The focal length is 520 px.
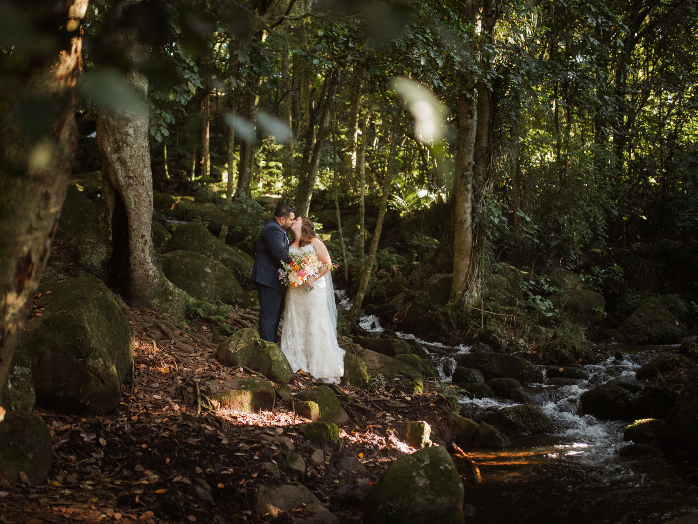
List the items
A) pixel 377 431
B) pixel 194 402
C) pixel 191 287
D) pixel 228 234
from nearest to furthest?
1. pixel 194 402
2. pixel 377 431
3. pixel 191 287
4. pixel 228 234

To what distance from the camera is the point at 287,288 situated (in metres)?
7.35

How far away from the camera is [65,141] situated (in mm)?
1871

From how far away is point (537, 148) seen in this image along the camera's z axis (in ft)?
45.6

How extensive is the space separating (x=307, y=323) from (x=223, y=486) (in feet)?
10.6

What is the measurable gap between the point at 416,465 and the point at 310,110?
14.0 m

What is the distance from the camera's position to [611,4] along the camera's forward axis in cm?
1222

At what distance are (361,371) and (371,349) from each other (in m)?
2.50

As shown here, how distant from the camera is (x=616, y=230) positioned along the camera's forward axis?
17319 mm

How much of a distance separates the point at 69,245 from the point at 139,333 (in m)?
3.13

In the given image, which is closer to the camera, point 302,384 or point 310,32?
point 302,384

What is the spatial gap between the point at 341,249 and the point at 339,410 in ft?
33.5

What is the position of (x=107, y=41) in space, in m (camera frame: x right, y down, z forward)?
(-0.63, -0.57, 1.35)

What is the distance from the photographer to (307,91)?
22.3m

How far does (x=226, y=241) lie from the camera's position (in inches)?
606

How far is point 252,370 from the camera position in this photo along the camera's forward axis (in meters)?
6.31

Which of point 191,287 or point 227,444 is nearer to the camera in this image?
point 227,444

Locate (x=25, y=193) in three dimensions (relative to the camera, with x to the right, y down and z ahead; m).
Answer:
(-1.32, -0.28, 2.10)

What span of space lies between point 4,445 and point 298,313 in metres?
4.13

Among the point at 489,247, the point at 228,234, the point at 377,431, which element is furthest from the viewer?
the point at 228,234

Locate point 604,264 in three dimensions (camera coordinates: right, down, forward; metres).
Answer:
(7.98, 0.08, 16.67)

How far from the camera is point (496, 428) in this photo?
7.33 meters

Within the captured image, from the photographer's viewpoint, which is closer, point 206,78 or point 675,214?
point 206,78
